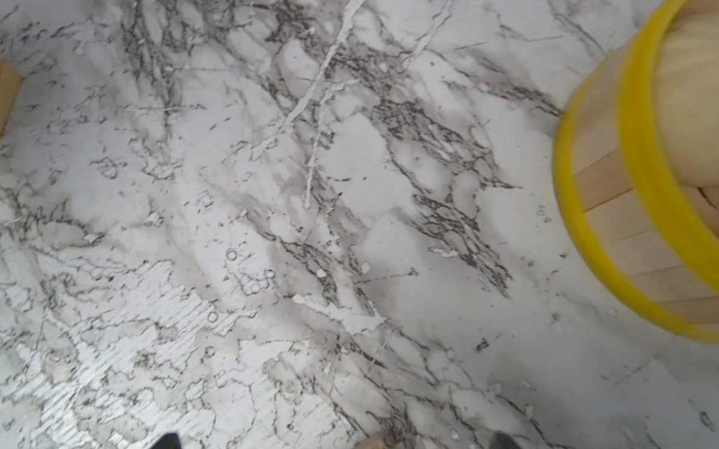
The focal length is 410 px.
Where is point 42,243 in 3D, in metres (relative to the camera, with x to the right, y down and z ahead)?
(-0.167, 0.010, 0.206)

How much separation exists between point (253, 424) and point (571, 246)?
0.615 ft

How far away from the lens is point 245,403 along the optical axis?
0.20 meters

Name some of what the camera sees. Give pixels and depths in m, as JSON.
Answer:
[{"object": "yellow steamer basket", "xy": [594, 228], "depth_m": 0.214}]

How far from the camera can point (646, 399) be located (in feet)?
0.70

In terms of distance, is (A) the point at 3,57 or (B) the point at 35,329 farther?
(A) the point at 3,57

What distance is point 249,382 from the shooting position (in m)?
0.20

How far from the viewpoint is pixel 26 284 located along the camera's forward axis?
201 mm

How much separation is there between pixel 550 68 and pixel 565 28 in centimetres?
3.0

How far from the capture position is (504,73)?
0.822 ft

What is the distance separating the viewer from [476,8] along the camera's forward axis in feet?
0.85

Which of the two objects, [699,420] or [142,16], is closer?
[699,420]

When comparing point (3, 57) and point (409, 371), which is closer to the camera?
point (409, 371)

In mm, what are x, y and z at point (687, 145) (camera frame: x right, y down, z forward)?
(144, -33, 188)

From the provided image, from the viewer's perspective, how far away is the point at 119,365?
196 mm

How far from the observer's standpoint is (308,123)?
0.23m

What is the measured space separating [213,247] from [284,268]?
0.04 meters

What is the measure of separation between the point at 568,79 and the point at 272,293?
8.29 inches
